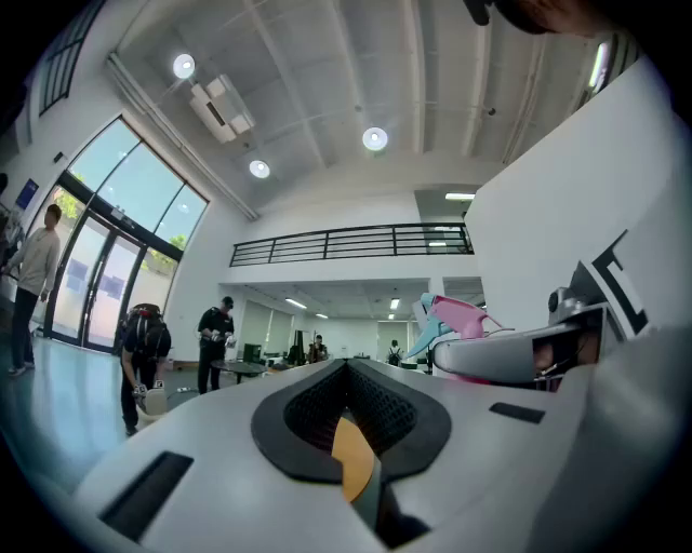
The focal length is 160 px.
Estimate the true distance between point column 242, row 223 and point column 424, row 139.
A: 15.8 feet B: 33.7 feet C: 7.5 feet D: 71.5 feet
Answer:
A
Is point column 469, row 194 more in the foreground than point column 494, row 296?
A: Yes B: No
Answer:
B
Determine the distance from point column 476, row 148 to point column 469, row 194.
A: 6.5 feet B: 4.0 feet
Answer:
B
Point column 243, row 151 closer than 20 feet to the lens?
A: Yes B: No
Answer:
A
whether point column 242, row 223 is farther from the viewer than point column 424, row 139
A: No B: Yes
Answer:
B
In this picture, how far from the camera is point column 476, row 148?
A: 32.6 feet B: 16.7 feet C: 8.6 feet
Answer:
C
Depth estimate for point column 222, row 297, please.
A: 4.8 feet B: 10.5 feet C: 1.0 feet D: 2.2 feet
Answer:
B
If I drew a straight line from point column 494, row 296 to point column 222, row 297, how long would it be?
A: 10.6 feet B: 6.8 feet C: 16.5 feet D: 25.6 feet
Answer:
C
